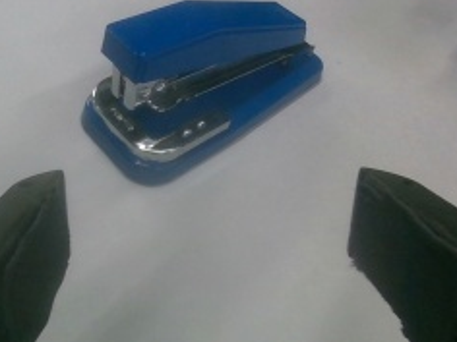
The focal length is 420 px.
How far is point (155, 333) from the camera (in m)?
0.146
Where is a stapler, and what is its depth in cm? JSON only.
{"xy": [215, 60], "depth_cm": 17.8}
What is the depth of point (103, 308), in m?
0.149
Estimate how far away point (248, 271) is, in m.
0.165
